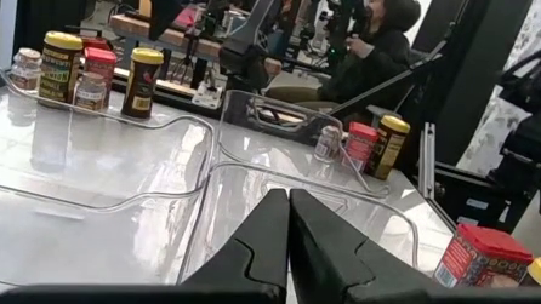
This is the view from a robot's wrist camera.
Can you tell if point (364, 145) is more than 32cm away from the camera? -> yes
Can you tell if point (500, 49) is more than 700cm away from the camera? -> no
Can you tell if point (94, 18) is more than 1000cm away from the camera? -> no
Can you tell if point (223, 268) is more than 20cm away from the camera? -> no
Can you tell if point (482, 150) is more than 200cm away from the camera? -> yes
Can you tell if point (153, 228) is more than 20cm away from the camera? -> yes
